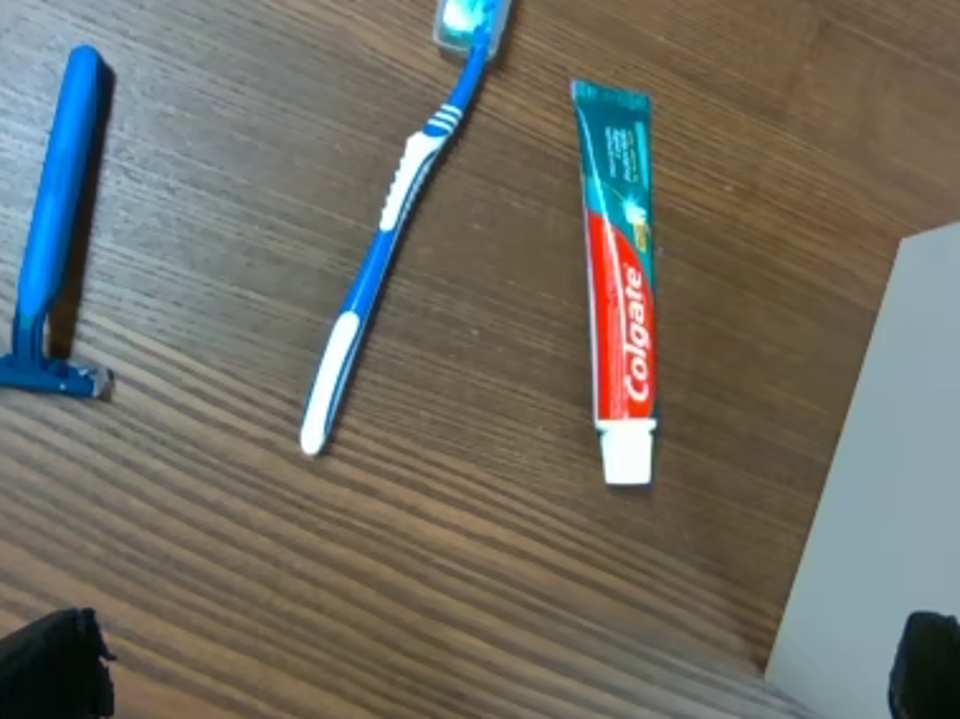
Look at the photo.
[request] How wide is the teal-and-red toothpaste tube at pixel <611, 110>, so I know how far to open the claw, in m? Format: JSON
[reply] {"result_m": 0.022}
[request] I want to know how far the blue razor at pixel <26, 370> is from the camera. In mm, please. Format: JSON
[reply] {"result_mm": 256}
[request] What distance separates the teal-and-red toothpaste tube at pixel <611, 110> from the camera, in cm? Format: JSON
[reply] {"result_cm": 29.7}
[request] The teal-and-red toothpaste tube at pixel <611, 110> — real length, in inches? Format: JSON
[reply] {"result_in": 5.6}
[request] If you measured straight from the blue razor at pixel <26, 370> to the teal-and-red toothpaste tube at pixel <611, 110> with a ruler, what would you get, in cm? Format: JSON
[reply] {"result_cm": 21.4}
